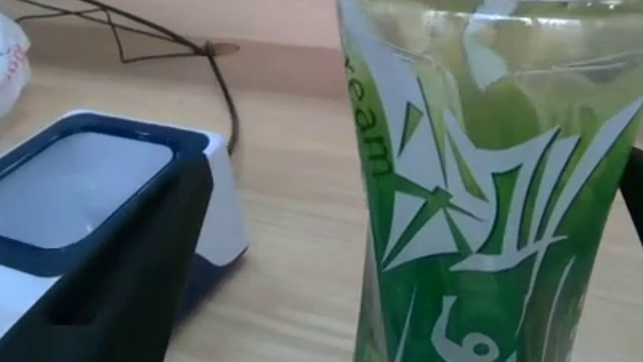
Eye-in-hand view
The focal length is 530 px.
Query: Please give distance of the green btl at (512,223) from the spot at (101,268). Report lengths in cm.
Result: 7.1 centimeters.
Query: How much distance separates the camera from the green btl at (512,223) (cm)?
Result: 9.5 centimeters.
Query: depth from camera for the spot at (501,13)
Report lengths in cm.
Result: 7.5 centimeters.
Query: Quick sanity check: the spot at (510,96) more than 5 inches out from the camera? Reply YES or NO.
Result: NO.
